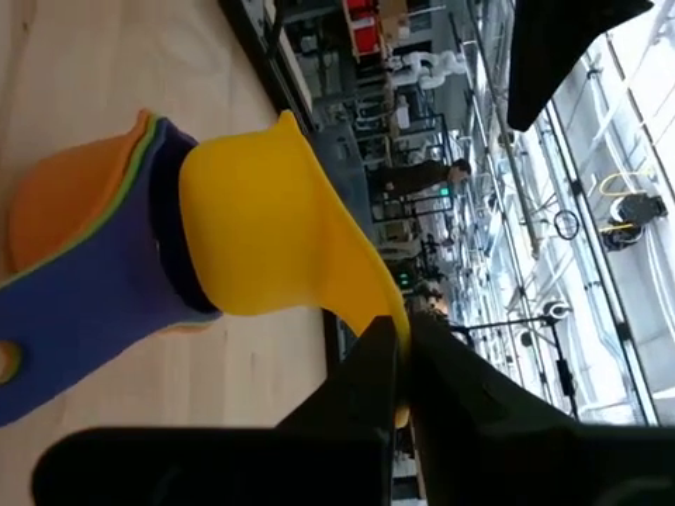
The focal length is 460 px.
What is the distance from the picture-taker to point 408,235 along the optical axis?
4.611 metres

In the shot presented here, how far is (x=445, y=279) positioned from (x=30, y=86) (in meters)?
4.681

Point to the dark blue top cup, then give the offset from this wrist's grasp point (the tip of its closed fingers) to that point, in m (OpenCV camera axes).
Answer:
(68, 331), offset (-0.082, 0.001, 0.009)

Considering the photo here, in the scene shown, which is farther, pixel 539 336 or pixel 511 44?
pixel 539 336

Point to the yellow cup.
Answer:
(251,217)

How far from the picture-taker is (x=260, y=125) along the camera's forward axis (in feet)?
1.591

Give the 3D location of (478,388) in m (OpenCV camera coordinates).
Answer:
(0.021, 0.020, 0.068)

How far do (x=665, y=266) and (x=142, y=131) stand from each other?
4213 mm

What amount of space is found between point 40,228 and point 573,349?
4741 mm

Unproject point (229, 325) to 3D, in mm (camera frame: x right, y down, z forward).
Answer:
(-79, 53, 336)

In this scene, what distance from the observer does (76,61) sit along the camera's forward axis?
0.216 meters

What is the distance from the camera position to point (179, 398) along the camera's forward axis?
25.6 cm

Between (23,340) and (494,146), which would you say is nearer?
(23,340)

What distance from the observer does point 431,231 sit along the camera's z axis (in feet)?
15.443

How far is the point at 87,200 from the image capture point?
150 millimetres

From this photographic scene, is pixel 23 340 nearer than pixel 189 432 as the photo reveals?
No

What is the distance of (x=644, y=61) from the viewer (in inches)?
136.32

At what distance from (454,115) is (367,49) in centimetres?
149.6

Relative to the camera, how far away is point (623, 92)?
361.9 centimetres
